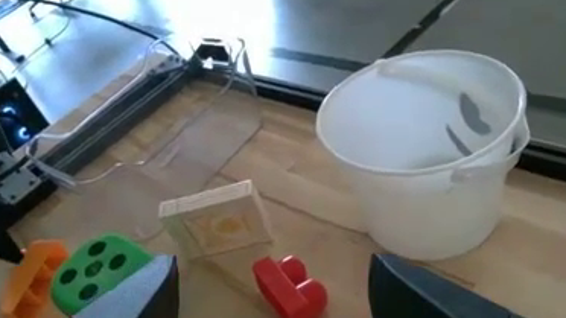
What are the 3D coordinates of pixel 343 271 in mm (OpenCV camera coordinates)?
(51, 96, 424)

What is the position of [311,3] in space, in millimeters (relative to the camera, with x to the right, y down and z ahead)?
(156, -905, 3002)

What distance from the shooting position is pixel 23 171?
0.662 m

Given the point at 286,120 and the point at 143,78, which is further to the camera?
the point at 143,78

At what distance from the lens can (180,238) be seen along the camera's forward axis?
0.463 metres

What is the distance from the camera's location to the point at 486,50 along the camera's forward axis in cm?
220.3

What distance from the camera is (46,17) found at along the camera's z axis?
13.847ft

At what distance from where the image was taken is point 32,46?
3.974 metres

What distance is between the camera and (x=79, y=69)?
3.399 metres

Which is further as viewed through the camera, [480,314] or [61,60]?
[61,60]

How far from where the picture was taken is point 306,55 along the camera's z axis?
2.527 m

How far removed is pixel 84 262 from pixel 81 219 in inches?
7.90

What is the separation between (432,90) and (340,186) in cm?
12.8

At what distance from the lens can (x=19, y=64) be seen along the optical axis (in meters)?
3.774

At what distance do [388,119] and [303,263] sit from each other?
0.149 metres

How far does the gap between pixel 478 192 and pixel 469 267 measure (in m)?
0.078

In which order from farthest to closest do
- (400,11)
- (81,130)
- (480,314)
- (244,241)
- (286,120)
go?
(400,11) → (81,130) → (286,120) → (244,241) → (480,314)

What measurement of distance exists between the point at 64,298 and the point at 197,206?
136 millimetres

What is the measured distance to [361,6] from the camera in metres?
2.772

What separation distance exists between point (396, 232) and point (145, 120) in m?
0.456

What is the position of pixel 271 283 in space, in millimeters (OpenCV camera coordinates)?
(-10, 100, 393)

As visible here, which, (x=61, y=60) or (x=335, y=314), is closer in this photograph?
(x=335, y=314)

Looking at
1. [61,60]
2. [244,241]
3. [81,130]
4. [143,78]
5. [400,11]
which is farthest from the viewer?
[61,60]
